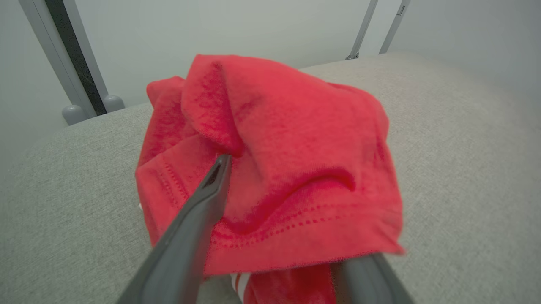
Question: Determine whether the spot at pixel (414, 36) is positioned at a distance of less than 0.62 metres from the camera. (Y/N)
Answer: N

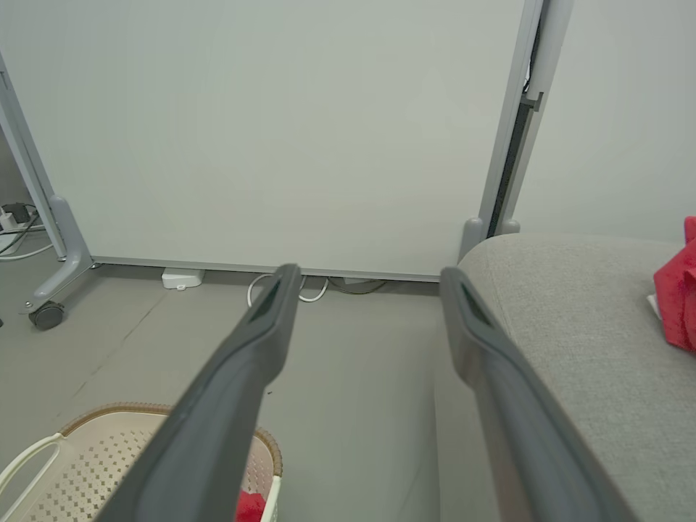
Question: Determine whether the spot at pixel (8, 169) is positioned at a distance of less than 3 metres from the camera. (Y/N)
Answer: Y

